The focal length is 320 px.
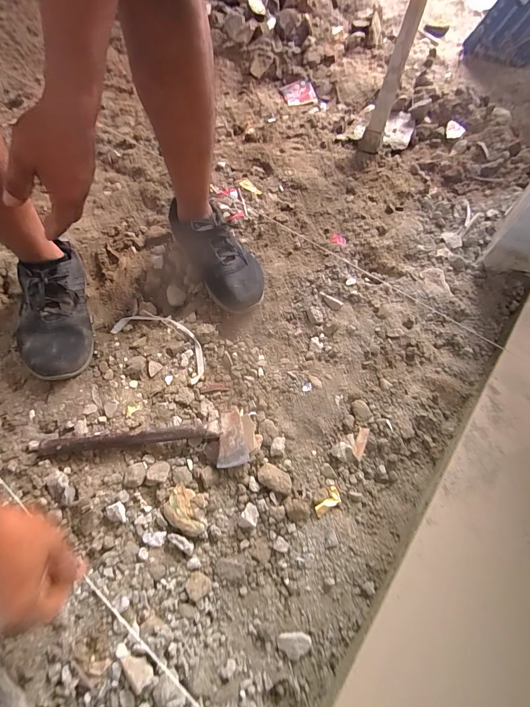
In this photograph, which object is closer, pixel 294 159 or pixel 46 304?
pixel 46 304

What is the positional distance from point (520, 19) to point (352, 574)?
4.760 feet

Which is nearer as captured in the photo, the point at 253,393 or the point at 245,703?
the point at 245,703

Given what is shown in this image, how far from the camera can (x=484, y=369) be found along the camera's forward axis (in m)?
0.540

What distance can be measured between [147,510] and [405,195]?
0.818 m

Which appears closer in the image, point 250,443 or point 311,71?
point 250,443

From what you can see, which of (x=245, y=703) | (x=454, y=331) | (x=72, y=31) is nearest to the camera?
(x=72, y=31)

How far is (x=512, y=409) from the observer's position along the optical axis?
47.0 centimetres

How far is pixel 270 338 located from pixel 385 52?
3.705 feet

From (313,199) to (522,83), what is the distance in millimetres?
814

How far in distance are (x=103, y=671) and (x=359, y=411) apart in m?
0.439

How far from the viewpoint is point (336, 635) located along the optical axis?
1.238ft

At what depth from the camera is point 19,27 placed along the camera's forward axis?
1.096 metres

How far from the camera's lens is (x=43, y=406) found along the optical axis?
490 mm

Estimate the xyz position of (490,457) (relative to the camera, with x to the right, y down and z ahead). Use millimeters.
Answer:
(308, 141, 441)

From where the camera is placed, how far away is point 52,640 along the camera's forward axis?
0.361m

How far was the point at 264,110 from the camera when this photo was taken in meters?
0.956

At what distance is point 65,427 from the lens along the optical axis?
475 mm

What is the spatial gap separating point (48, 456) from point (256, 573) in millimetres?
321

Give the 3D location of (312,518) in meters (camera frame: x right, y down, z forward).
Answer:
(0.065, 0.224, 0.440)

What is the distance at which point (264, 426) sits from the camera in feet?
1.628

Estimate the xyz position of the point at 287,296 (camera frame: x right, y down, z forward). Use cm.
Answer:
(4.3, -10.7, 61.2)

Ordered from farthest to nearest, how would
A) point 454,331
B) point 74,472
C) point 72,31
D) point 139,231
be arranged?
point 139,231, point 454,331, point 74,472, point 72,31
